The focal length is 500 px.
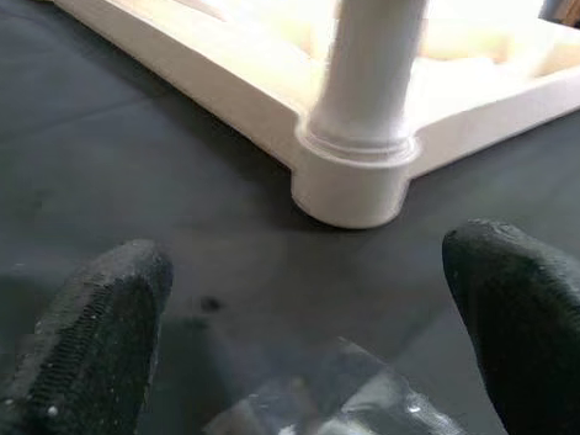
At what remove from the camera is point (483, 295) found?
0.088 metres

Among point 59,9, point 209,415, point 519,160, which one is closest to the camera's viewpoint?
point 209,415

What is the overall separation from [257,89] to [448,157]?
0.378ft

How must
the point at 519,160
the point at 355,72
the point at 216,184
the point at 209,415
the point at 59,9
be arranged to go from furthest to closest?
the point at 59,9
the point at 519,160
the point at 216,184
the point at 355,72
the point at 209,415

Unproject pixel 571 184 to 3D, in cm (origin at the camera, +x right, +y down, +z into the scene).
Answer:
(16.9, -2.0, 30.3)

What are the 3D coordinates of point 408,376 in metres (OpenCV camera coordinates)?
(0.040, 0.054, 0.174)

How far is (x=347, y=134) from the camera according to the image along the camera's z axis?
21.5 centimetres

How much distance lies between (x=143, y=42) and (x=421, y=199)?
0.228 m

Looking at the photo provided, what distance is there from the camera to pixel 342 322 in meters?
0.193

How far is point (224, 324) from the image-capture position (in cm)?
18.6

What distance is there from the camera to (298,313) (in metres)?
0.194

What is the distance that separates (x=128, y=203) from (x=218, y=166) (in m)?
0.056

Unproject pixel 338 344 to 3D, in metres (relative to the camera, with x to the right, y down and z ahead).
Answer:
(0.017, 0.046, 0.183)

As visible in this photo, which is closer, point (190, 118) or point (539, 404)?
point (539, 404)

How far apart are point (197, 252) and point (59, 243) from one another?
0.194ft

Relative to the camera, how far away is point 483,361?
90 mm

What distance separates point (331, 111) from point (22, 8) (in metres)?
0.434

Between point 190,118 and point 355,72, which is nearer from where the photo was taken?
point 355,72

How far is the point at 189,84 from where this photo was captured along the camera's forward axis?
0.324 meters

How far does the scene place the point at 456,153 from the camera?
292 mm

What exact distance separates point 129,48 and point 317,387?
0.308 meters

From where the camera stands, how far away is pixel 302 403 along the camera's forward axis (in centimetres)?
16.2

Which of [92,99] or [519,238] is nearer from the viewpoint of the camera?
[519,238]
